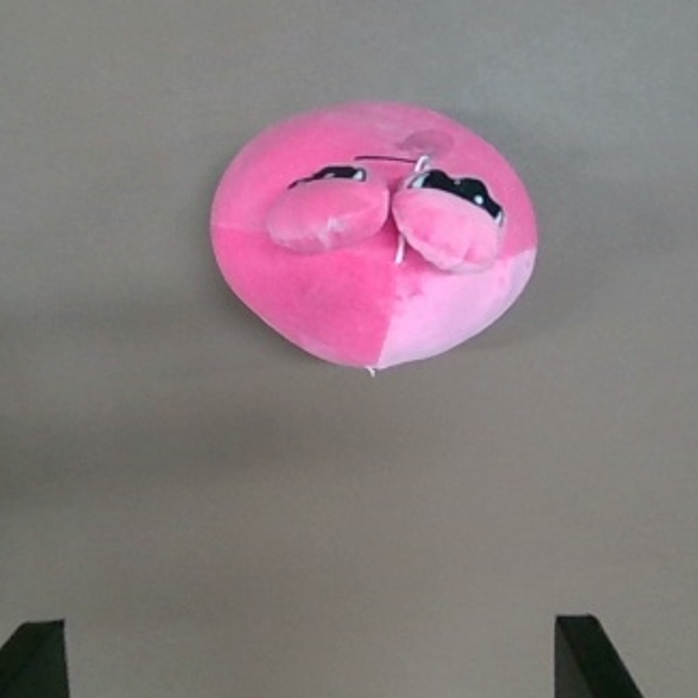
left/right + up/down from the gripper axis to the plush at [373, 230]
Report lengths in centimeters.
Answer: You'd move 1.6 cm right and 7.9 cm up.
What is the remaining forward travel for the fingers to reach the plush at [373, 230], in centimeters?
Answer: Around 23.3 cm forward.
